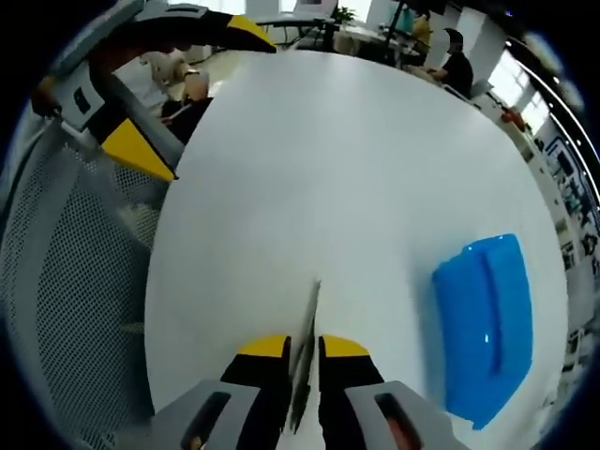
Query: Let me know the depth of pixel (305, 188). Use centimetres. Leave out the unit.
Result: 17.2
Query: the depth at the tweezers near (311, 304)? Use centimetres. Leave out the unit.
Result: 13.6
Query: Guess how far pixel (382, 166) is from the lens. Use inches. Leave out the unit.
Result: 7.6
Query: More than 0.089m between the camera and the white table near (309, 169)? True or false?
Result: true
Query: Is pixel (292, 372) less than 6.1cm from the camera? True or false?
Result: false
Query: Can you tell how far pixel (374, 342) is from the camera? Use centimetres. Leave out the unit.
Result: 12.8
